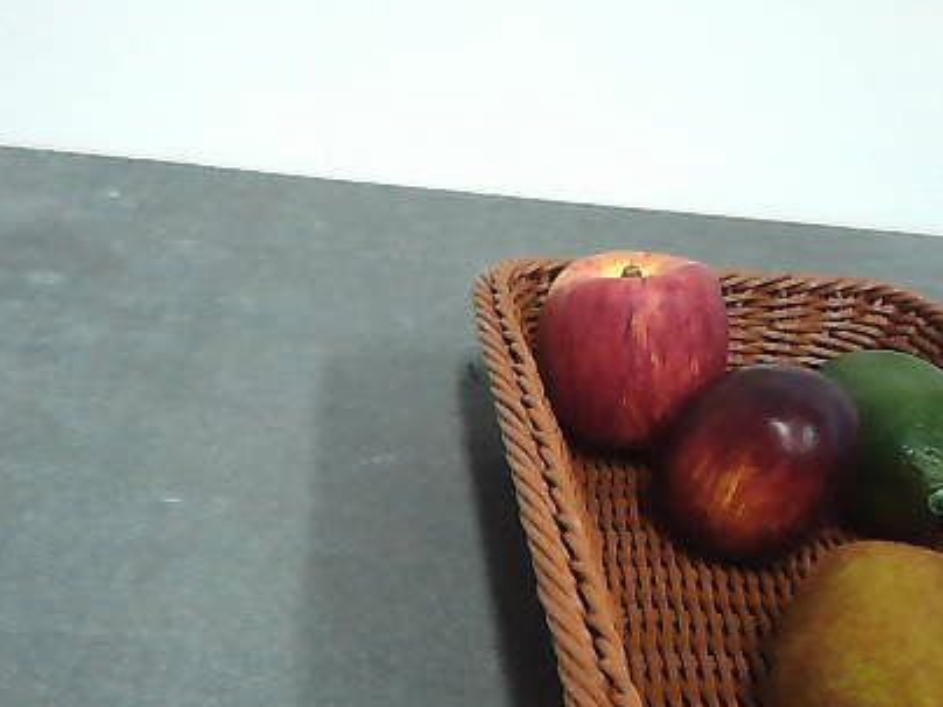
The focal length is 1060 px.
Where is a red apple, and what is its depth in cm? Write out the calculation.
Location: (633, 344)
Opposite edges: (632, 253), (632, 449)
Apparent size = 449 - 253 = 196 px
True size ≈ 7.2 cm
Depth = focal length * true size / apparent size = 1060 * 7.2 / 196 = 38.9 cm
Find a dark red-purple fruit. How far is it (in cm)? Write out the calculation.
Location: (757, 453)
Opposite edges: (690, 542), (828, 378)
Apparent size = sqrt((828 - 690)^2 + (542 - 378)^2) = 214 px
True size ≈ 6.8 cm
Depth = focal length * true size / apparent size = 1060 * 6.8 / 214 = 33.7 cm
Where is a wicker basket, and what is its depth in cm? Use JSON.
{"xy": [556, 526], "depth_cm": 27.0}
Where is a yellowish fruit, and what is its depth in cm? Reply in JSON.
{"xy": [895, 663], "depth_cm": 25.0}
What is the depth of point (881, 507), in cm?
35.5
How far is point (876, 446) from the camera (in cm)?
35.1
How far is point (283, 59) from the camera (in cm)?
66.7
